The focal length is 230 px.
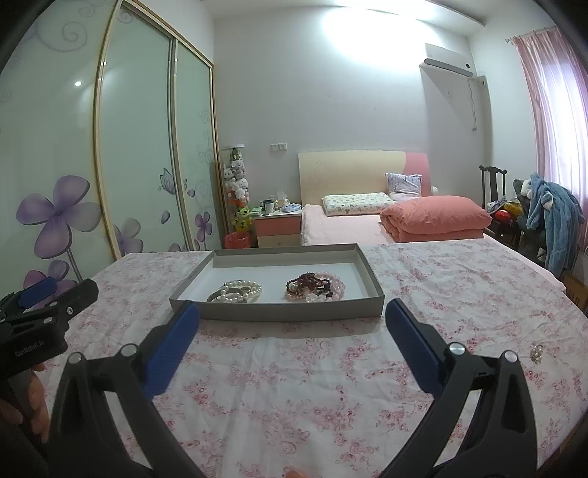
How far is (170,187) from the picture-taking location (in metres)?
1.466

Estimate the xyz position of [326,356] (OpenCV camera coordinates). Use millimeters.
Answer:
(40, 137, 238)

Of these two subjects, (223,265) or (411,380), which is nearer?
(411,380)

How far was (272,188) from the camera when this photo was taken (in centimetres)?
240.4

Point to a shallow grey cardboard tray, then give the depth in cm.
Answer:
(279, 312), 29.8 cm

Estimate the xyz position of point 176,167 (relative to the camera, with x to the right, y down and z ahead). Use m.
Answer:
(-0.889, -0.554, 1.497)

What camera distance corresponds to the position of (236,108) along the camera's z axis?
212.3cm

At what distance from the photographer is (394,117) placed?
6.760 feet

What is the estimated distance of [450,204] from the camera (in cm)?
117.8

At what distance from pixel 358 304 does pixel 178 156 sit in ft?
5.544

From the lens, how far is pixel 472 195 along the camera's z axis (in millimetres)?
2241

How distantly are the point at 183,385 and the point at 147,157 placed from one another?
1449 mm

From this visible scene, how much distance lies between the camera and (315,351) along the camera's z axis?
9.78 inches

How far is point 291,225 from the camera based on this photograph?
2.149m

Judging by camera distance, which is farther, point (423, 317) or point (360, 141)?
point (360, 141)

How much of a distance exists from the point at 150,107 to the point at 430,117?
279.7cm

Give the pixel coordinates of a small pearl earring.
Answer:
[536, 353]

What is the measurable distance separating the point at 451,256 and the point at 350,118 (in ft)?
7.059

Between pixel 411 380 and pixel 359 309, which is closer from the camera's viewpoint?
pixel 411 380

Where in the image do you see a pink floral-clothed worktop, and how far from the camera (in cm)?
[279,385], 20.2 cm
